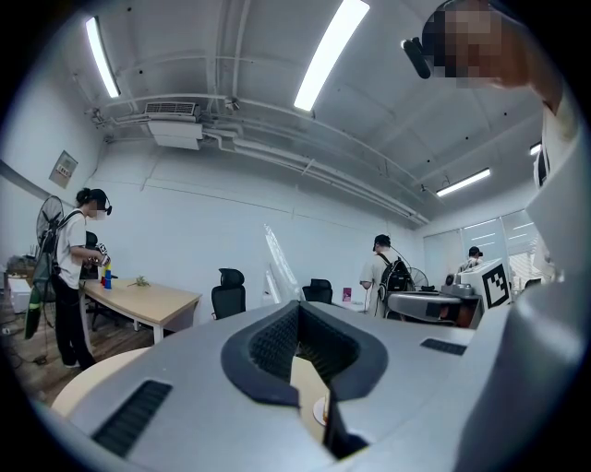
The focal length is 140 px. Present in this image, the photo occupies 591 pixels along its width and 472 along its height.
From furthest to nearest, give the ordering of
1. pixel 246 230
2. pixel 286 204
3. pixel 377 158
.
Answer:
1. pixel 377 158
2. pixel 286 204
3. pixel 246 230

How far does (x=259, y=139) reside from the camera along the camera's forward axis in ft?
6.835

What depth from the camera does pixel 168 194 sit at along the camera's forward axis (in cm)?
165.2

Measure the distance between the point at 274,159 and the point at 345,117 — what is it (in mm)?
1500

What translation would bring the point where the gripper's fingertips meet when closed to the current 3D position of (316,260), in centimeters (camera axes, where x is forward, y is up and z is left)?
(205.0, -35.3, -32.6)

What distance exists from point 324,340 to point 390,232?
370.8 centimetres

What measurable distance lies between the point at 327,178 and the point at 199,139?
209.4 centimetres

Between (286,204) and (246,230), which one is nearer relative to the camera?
(246,230)

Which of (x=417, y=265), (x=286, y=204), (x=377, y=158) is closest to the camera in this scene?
(x=286, y=204)

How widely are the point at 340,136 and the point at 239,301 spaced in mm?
2939

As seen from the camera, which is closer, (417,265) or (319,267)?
(319,267)

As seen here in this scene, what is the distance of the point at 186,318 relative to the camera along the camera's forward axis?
129.1cm

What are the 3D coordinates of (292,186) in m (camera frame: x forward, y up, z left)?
(2.343, 0.836, 0.048)

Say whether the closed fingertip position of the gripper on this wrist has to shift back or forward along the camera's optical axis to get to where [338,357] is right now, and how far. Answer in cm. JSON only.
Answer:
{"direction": "back", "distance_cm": 4.2}

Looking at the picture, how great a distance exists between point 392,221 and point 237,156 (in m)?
3.799

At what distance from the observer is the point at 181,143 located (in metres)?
1.591

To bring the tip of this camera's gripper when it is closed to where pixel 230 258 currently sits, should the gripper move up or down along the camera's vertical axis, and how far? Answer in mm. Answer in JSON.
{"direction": "down", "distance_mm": 270}

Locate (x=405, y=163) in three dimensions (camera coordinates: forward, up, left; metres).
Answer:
(2.458, 1.611, -2.498)

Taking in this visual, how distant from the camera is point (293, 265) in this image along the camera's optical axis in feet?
6.630

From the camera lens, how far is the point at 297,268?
6.663ft

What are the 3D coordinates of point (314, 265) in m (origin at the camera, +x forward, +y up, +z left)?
(2.130, -0.488, -0.302)

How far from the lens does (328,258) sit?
7.348 ft

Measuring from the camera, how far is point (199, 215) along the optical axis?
5.767 feet

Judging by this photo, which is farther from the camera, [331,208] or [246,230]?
[331,208]

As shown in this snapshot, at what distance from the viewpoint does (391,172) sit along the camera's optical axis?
275.0 centimetres

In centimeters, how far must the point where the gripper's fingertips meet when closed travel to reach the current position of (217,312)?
107.5

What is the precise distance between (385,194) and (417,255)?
98.96 inches
